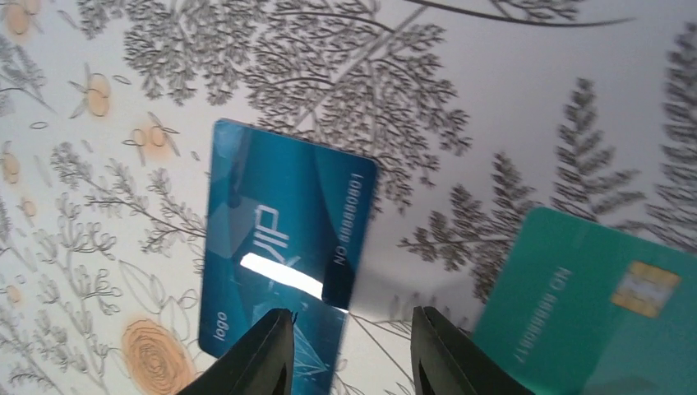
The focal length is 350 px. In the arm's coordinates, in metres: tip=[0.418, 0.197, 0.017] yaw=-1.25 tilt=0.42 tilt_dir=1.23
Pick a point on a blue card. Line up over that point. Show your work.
Blue card: at (291, 187)
Where the gripper would land: (365, 313)
Offset right in the image ≈ -0.022 m
Offset up in the image ≈ 0.037 m
Image right, in the arm's axes = (cos(yaw), sin(yaw)) = (cos(-1.25), sin(-1.25)) = (0.315, -0.949)
Image up, in the arm's axes = (-sin(yaw), cos(yaw)) = (0.949, 0.315)
Move = offset right × image right + offset up × image up = -0.022 × (0.315, -0.949) + 0.037 × (0.949, 0.315) = (0.028, 0.033) m
New position = tip + move = (0.418, 0.197) + (0.028, 0.033) = (0.446, 0.230) m
Length of the move = √(0.028² + 0.033²) = 0.043 m
Already lined up (within 0.02 m)? 0.043 ≥ 0.02, so no
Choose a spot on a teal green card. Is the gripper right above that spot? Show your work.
Teal green card: at (587, 329)
Where the gripper would land: (365, 313)
Offset right in the image ≈ 0.055 m
Offset up in the image ≈ 0.006 m, after correcting for the viewing angle (in raw pixels, the point is below the landing spot)
Image right, in the arm's axes = (cos(yaw), sin(yaw)) = (cos(-1.25), sin(-1.25)) = (0.315, -0.949)
Image up, in the arm's axes = (-sin(yaw), cos(yaw)) = (0.949, 0.315)
Move = offset right × image right + offset up × image up = 0.055 × (0.315, -0.949) + 0.006 × (0.949, 0.315) = (0.023, -0.050) m
New position = tip + move = (0.418, 0.197) + (0.023, -0.050) = (0.441, 0.147) m
Length of the move = √(0.023² + (-0.050)²) = 0.055 m
Lined up (within 0.02 m)? 0.055 ≥ 0.02, so no
